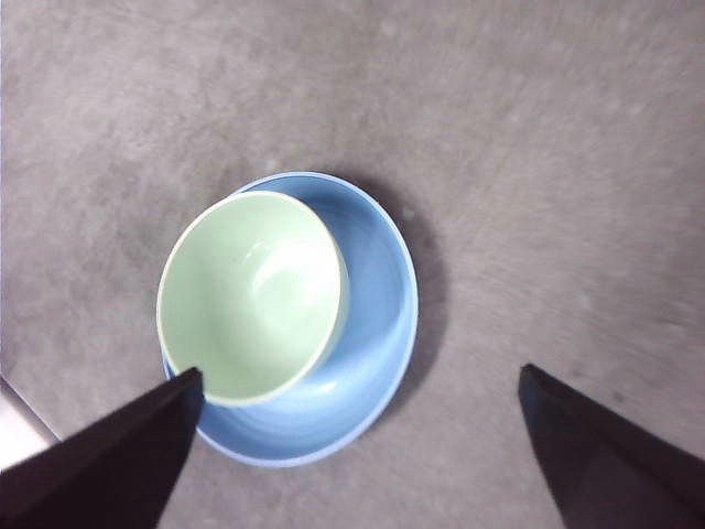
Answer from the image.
the blue plate @ (306, 423) lateral displacement from the fingertips	4 cm left
vertical gripper jog to the blue plate @ (306, 423) in wrist frame	15 cm down
sideways offset of the green bowl @ (253, 294) from fingertips	8 cm left
end effector approach distance the green bowl @ (253, 294)	23 cm
the blue plate @ (306, 423) forward distance from tips along the gripper's pointing direction	17 cm
